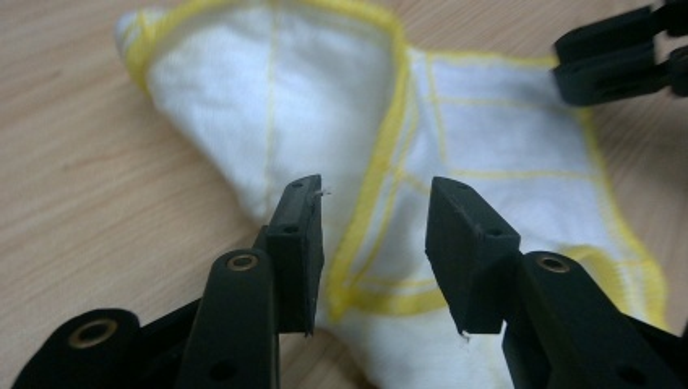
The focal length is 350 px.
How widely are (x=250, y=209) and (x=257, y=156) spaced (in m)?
0.023

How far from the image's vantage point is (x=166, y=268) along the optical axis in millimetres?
134

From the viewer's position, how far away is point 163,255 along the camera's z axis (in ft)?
0.445

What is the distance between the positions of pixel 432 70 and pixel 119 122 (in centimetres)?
17.0

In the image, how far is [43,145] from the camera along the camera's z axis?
0.155 meters

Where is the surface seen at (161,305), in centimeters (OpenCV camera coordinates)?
(-6.6, 4.0, 12.6)

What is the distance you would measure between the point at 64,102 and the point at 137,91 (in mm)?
32

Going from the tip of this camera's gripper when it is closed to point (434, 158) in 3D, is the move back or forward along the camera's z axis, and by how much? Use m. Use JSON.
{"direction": "forward", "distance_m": 0.052}

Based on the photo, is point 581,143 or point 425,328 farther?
point 581,143

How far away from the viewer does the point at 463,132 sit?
0.187 metres

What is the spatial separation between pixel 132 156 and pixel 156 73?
0.126 ft

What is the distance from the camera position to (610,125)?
0.202 meters

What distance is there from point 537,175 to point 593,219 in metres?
0.032

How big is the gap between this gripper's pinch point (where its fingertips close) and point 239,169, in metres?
0.066

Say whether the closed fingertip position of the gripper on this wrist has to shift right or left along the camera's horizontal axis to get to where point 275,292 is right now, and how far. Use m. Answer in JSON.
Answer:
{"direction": "left", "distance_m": 0.023}

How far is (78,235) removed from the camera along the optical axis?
136mm

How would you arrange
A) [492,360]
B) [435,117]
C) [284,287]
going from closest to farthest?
[284,287] → [492,360] → [435,117]

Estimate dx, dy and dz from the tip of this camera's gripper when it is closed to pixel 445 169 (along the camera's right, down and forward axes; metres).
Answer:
(0.039, -0.014, 0.057)

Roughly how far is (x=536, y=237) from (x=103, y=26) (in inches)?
9.99

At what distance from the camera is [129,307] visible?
0.410 ft

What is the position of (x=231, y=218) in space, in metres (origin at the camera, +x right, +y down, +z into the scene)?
(-0.047, 0.010, 0.147)

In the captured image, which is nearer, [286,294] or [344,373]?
[286,294]

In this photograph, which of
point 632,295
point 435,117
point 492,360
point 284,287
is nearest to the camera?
point 284,287

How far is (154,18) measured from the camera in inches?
6.16

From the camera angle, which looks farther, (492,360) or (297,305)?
(492,360)

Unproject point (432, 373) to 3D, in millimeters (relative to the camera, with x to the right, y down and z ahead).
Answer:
(28, 58, 113)

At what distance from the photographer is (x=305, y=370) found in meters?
0.121
